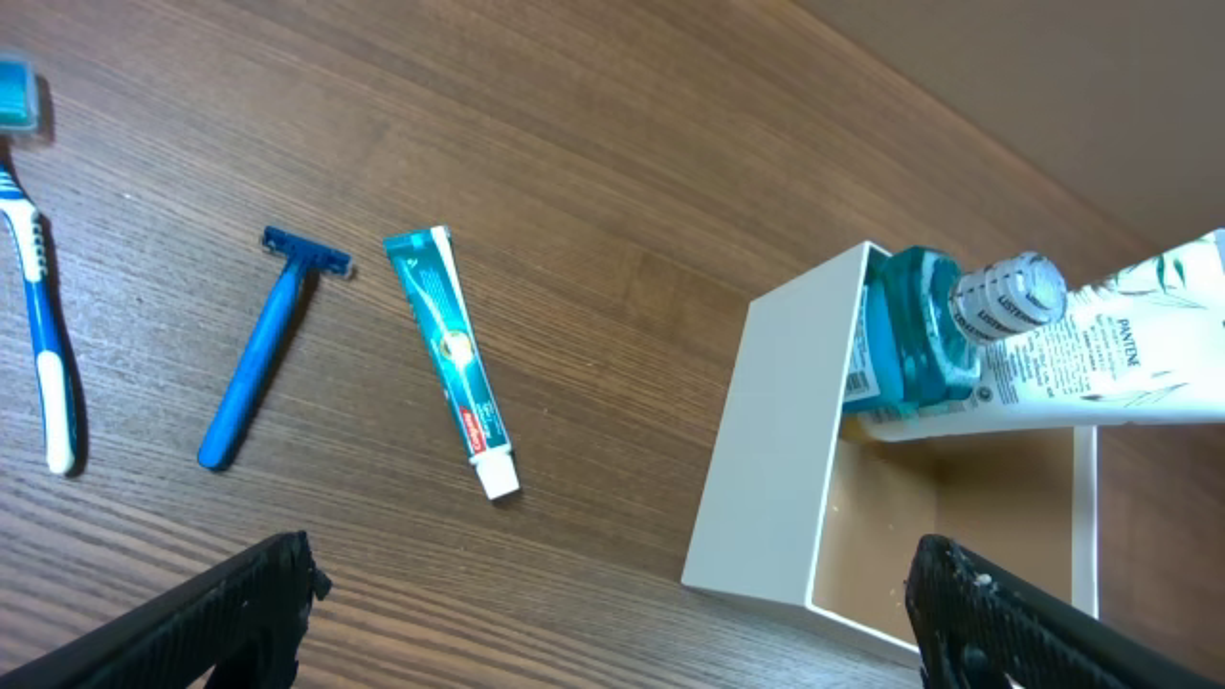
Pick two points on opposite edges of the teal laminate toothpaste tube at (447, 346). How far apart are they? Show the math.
Actual size ≈ 14.1 cm
Edges: (415, 232), (491, 499)
Size in the image = √((491 - 415)² + (499 - 232)²) = 278 px
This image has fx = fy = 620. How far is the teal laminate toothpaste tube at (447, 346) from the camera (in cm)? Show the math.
Depth = focal length × actual size / size in the image = 620 × 14.1 / 278 = 31.4 cm
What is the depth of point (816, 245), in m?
0.449
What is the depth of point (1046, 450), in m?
0.375
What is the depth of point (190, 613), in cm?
6.9
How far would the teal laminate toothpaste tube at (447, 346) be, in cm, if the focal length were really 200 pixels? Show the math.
Depth = focal length × actual size / size in the image = 200 × 14.1 / 278 = 10.1 cm
